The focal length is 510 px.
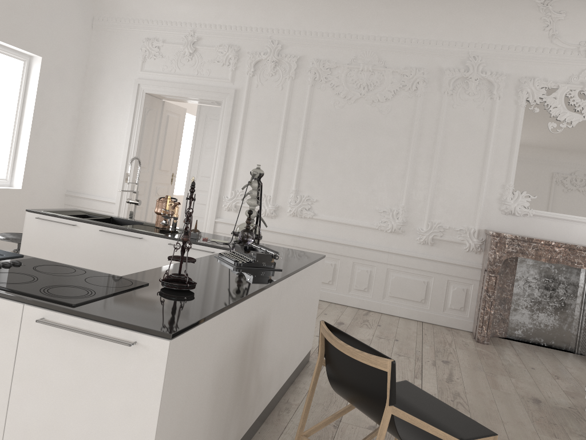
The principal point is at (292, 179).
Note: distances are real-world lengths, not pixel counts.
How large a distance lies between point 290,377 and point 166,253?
1.31 meters

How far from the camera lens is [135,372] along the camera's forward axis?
5.46ft

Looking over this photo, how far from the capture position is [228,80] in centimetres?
697

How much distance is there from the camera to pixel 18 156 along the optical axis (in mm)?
6742

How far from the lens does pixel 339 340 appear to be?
2.33m

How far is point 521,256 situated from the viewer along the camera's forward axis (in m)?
5.53

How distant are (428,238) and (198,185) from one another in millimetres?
3473

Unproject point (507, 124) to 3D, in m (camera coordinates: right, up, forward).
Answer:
(2.58, 0.66, 6.06)

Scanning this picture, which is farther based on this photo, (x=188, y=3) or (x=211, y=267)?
(x=188, y=3)

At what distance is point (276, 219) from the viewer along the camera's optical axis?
6.73m

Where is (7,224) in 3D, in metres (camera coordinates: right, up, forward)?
(-3.71, -0.58, 6.56)

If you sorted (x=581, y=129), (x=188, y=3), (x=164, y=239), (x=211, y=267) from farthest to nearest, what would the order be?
(x=188, y=3)
(x=581, y=129)
(x=164, y=239)
(x=211, y=267)

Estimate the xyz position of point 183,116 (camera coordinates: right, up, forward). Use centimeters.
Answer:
(-182, 105, 842)

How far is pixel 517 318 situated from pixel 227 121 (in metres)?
4.43

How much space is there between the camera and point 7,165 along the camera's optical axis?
21.8ft

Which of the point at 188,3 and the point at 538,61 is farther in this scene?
the point at 188,3

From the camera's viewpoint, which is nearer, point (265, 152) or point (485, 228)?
point (485, 228)

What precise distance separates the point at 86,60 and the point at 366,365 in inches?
269

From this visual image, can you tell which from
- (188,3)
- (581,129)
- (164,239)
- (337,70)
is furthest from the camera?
(188,3)

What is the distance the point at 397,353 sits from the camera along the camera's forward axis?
478 centimetres

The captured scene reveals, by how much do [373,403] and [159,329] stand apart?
1.10 meters

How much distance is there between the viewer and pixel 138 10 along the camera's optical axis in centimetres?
734

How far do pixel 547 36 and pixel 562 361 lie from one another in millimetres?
3651
